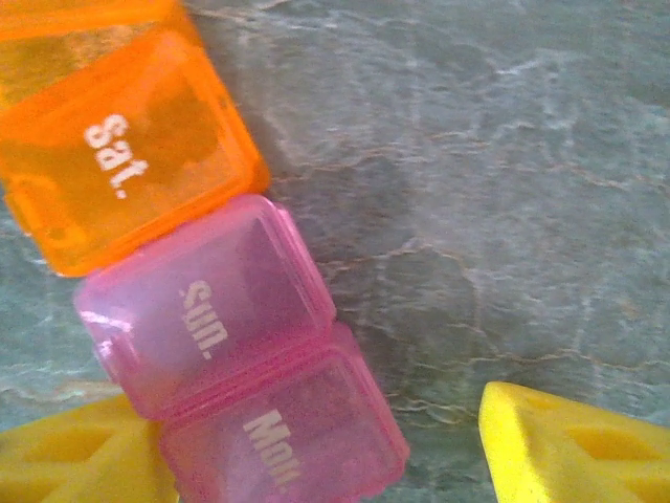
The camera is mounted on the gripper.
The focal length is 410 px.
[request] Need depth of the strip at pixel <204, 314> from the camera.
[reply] 7.0 centimetres
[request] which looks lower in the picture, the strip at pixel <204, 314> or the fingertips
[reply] The fingertips
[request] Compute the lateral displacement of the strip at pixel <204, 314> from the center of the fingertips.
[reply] Left 2.3 centimetres
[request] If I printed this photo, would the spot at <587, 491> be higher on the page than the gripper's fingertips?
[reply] No
